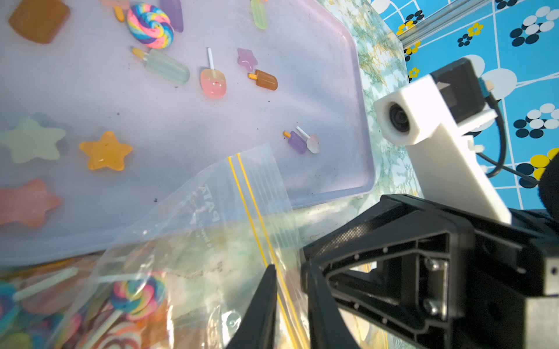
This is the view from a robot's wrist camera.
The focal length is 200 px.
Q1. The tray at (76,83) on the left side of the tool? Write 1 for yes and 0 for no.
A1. 1

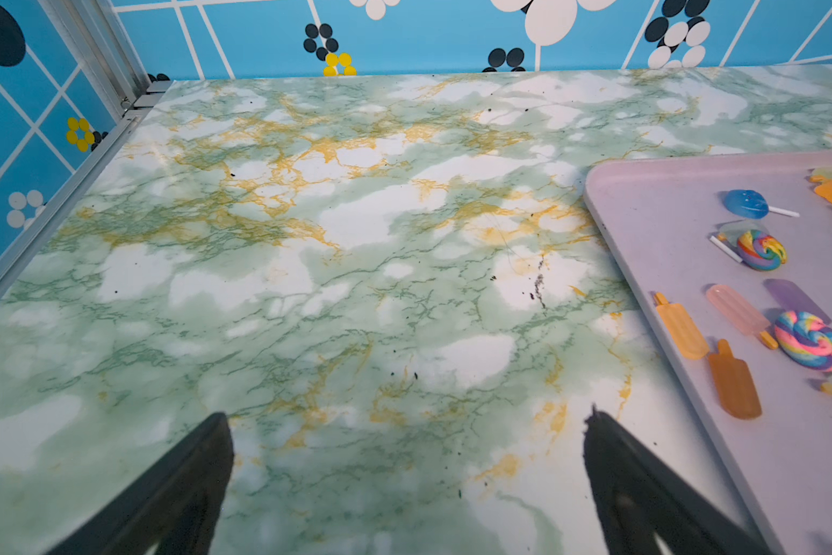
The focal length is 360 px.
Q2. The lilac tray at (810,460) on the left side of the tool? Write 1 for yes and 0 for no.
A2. 0

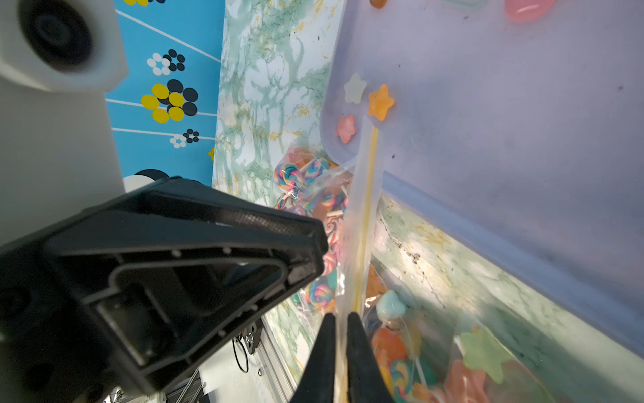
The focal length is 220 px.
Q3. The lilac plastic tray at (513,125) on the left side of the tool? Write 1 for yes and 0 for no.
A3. 0

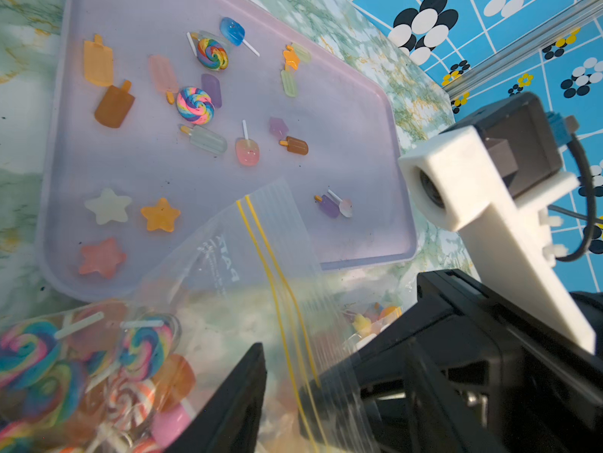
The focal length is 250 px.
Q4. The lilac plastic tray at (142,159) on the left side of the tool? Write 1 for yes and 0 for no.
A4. 1

